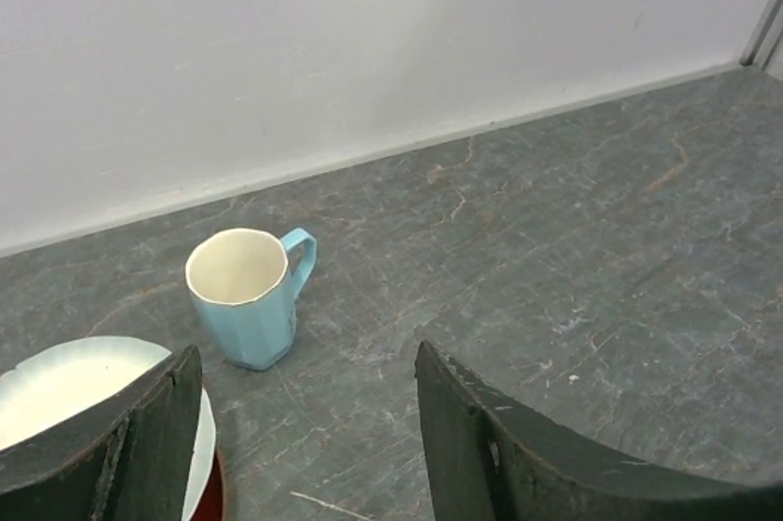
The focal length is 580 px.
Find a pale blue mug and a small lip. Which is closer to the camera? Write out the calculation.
Pale blue mug: at (242, 284), depth ≈ 50.1 cm
Small lip: at (196, 293), depth ≈ 44.3 cm
Compare the depths: 44.3 < 50.1
Answer: small lip
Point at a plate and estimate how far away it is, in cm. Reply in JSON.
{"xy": [55, 385], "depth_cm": 47.1}
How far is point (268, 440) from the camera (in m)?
0.481
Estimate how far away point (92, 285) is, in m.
0.615
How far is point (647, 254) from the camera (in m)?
0.576
